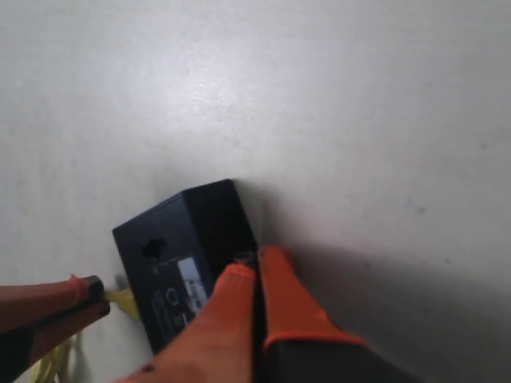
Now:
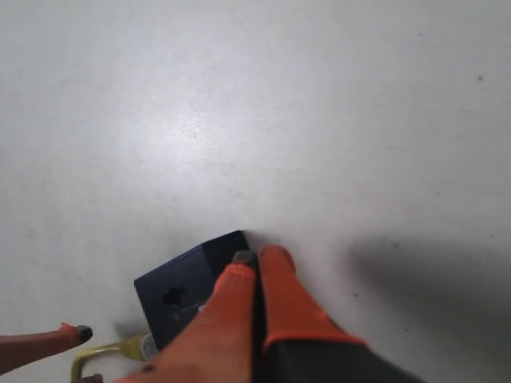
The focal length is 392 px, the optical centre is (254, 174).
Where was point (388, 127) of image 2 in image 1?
[424, 58]
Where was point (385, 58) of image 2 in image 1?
out of view
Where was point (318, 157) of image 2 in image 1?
[332, 99]
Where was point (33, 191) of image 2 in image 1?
[21, 136]
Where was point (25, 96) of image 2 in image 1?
[12, 29]
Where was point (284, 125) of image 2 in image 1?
[292, 59]
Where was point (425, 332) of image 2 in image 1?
[447, 313]
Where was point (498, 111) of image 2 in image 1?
out of view
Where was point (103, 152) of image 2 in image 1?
[90, 92]
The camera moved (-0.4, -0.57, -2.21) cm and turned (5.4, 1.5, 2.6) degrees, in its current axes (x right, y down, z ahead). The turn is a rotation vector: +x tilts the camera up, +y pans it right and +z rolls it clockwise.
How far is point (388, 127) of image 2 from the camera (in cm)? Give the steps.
In image 1: (424, 58)
Lens distortion: small
Corrected for the turn = (424, 58) rotated by (-5.4, -1.5, -2.6) degrees = (404, 91)
Parallax in y = 91 - 127 = -36 px
Pixels from centre = 91 - 174 = -83 px
Depth = (focal length * move down - pixels from centre * move ahead) / parallax = (392 * (-0.57) - (-83) * (-2.21)) / (-36) = (-223.44 - 183.43) / (-36) = -406.87 / (-36) = 11.3 cm
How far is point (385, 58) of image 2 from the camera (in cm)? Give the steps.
In image 1: out of view, so can't triangulate
Estimated depth: about 11.5 cm
